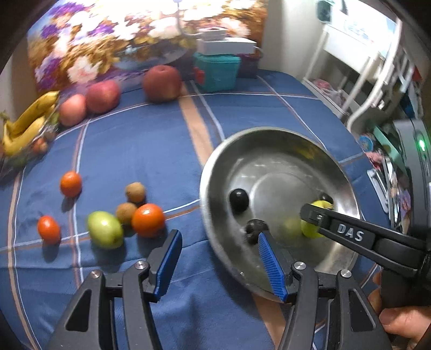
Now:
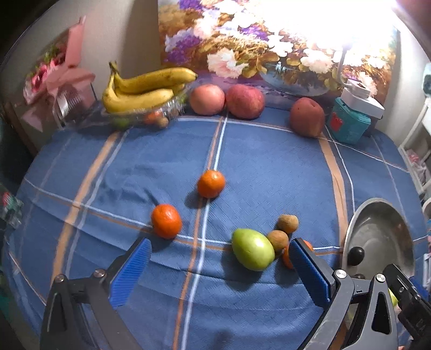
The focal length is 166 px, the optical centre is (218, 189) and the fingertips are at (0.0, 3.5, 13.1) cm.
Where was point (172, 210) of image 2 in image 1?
[47, 219]
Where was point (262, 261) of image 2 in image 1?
[105, 237]
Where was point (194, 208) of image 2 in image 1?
[67, 211]
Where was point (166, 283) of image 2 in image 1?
[66, 284]
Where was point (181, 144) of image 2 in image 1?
[56, 160]
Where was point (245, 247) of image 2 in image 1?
[92, 230]
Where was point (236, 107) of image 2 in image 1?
[93, 105]
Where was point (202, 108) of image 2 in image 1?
[69, 120]
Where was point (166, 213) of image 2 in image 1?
[43, 224]
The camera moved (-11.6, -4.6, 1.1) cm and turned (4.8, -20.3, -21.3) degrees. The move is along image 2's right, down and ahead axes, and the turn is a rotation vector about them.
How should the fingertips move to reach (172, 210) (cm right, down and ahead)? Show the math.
In image 1: (47, 219)
Lens distortion: too large to triangulate
Depth: about 18.1 cm
Right of the camera: about -5.2 cm
Down from the camera: about 2.4 cm
Offset = (right, down, depth) - fingertips = (-5.2, 2.4, 18.1) - (0.0, 3.5, 13.1) = (-5.2, -1.1, 5.0) cm
Is that point where the fingertips would close? no
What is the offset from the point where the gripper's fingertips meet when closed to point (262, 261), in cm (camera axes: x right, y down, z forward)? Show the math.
In image 1: (105, 237)
Lens distortion: too large to triangulate
Depth: about 14.9 cm
Right of the camera: about 4.4 cm
Down from the camera: about 7.2 cm
Offset = (right, down, depth) - fingertips = (4.4, 7.2, 14.9) - (0.0, 3.5, 13.1) = (4.4, 3.7, 1.8) cm
Is that point where the fingertips would close? no
